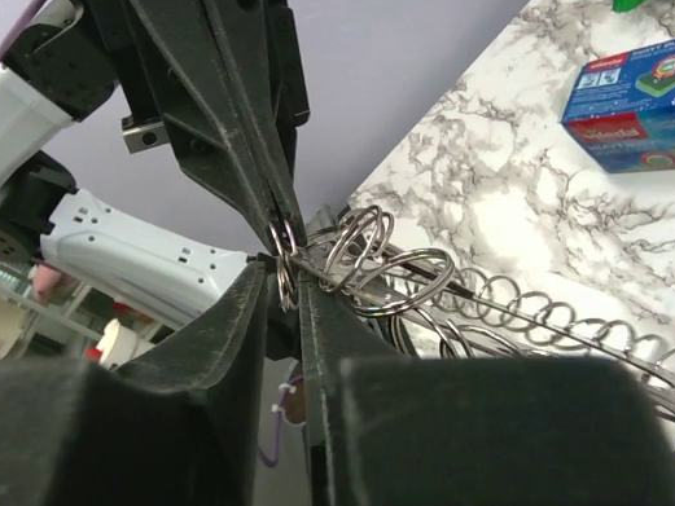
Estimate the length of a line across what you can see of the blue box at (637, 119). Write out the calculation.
Physical span: about 9.2 cm
Edges: (637, 49), (637, 171)
Span in the image = 171 - 49 = 122 px
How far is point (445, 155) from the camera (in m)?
0.631
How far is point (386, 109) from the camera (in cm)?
75.4
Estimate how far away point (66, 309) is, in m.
2.433
